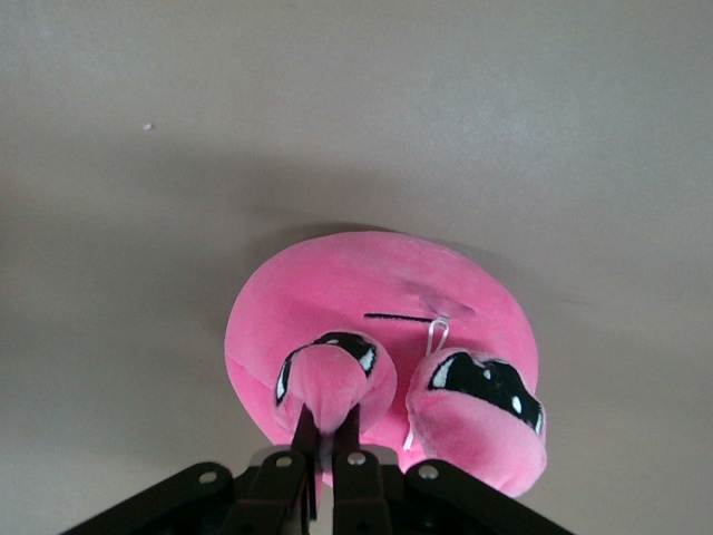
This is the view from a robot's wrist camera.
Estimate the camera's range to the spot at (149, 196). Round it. 0.32 m
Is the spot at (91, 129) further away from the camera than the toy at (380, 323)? Yes
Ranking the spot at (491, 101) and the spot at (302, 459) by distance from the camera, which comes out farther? The spot at (491, 101)
